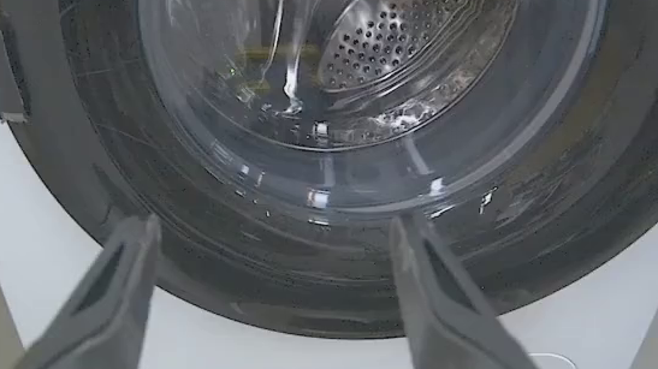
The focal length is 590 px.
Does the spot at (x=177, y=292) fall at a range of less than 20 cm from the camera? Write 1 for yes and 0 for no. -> 0
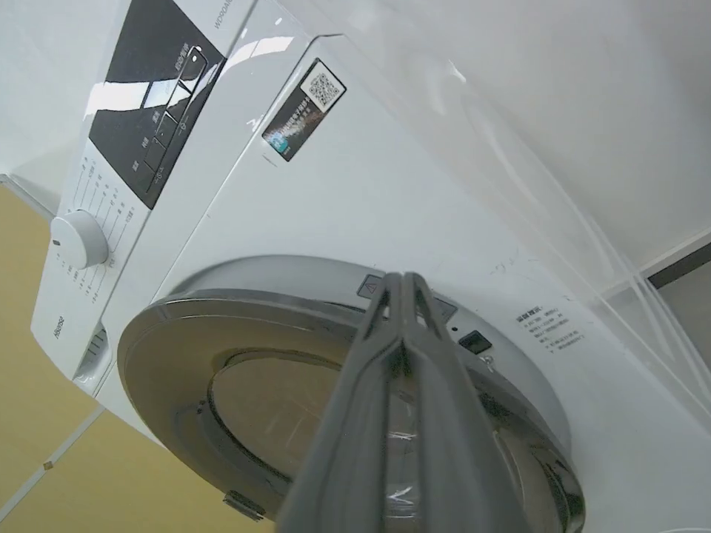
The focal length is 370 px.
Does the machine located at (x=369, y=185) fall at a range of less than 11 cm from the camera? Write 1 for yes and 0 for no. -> 0
